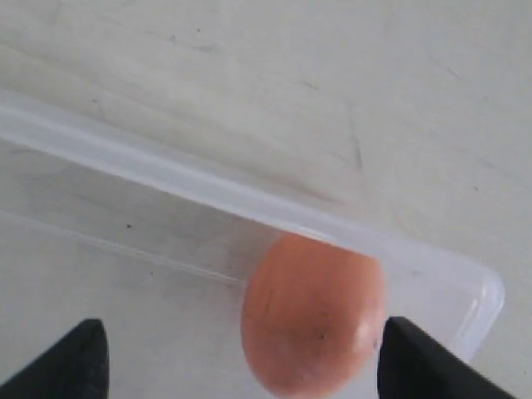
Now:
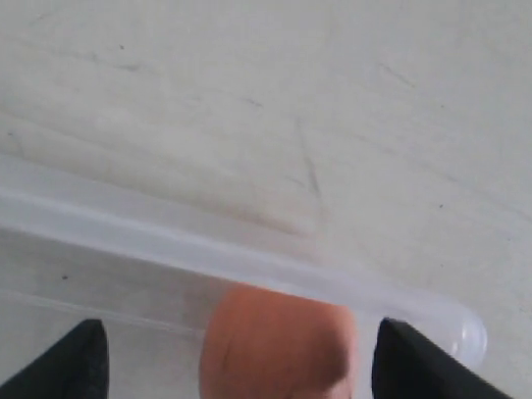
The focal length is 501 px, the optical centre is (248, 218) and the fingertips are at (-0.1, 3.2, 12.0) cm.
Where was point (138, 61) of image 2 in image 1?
[211, 43]
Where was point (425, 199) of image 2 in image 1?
[461, 181]
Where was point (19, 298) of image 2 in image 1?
[88, 241]
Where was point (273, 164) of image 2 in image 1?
[322, 141]
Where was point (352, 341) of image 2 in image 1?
[381, 291]
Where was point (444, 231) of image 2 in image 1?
[476, 210]
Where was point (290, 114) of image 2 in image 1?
[342, 98]
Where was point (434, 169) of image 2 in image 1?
[473, 155]
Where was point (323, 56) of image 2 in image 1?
[378, 48]
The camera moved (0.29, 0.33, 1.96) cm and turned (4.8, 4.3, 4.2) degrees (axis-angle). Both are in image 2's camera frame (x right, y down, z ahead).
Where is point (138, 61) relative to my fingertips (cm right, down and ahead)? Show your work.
Same point in image 1: (211, 43)
Lens distortion: small
With the camera's turn undone = (211, 43) rotated by (-4.8, -4.3, -4.2) degrees = (163, 92)
Disparity in y = 92 - 61 = 31 px
Pixels from centre = 92 - 218 = -126 px
Depth = (focal length * move down - pixels from centre * move ahead) / disparity = (501 * 0.33 - (-126) * 1.96) / 31 = (165.33 - (-246.96)) / 31 = 412.29 / 31 = 13.3 cm
Right of the camera = (x - centre x) * depth / focal length = (138 - 248) * 13.3 / 501 = -2.9 cm
Down from the camera = (y - centre y) * depth / focal length = (61 - 218) * 13.3 / 501 = -4.2 cm
Offset = (right, down, depth) - fingertips = (-2.9, -4.2, 13.3) - (-0.1, 3.2, 12.0) = (-2.8, -7.4, 1.3) cm
Between the fingers? no
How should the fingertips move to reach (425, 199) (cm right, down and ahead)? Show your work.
Same point in image 1: (461, 181)
Lens distortion: small
With the camera's turn undone = (461, 181) rotated by (-4.8, -4.3, -4.2) degrees = (416, 210)
Disparity in y = 210 - 199 = 11 px
Pixels from centre = 210 - 218 = -8 px
Depth = (focal length * move down - pixels from centre * move ahead) / disparity = (501 * 0.33 - (-8) * 1.96) / 11 = (165.33 - (-15.68)) / 11 = 181.01 / 11 = 16.5 cm
Right of the camera = (x - centre x) * depth / focal length = (425 - 248) * 16.5 / 501 = 5.8 cm
Down from the camera = (y - centre y) * depth / focal length = (199 - 218) * 16.5 / 501 = -0.6 cm
Offset = (right, down, depth) - fingertips = (5.8, -0.6, 16.5) - (-0.1, 3.2, 12.0) = (5.9, -3.8, 4.5) cm
Between the fingers? no
